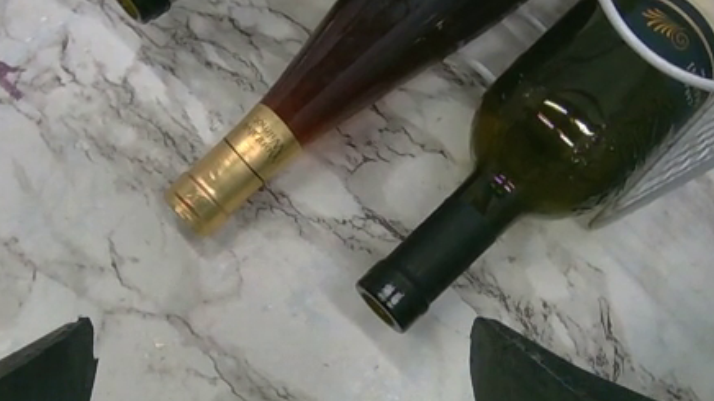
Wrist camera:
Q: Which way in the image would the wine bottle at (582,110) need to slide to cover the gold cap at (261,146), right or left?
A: Left
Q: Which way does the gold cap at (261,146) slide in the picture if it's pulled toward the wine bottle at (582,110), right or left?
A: Right
